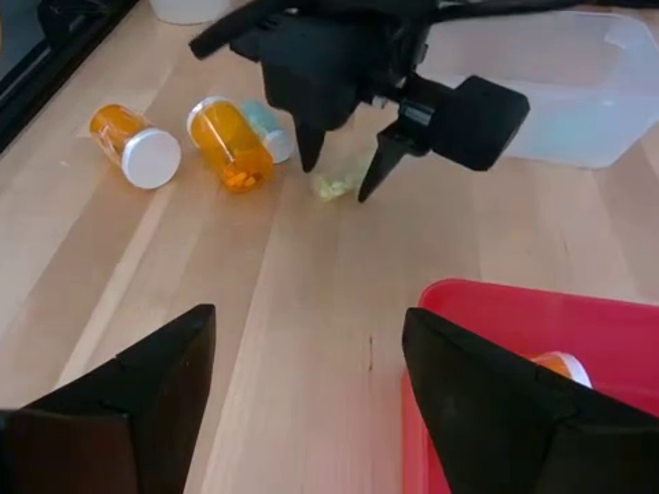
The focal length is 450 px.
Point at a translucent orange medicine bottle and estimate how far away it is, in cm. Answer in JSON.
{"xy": [227, 139], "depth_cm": 33.0}
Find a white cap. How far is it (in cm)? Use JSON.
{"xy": [153, 153], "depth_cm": 32.5}
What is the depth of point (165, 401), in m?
0.072
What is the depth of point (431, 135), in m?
0.251
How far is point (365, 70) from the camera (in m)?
0.222
